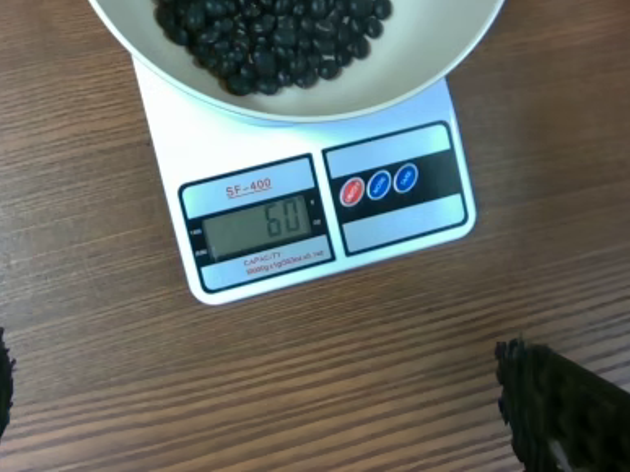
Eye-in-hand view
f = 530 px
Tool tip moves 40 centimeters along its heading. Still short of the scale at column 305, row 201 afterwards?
no
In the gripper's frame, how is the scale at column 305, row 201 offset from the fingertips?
right: 18 millimeters / down: 53 millimeters / forward: 161 millimeters
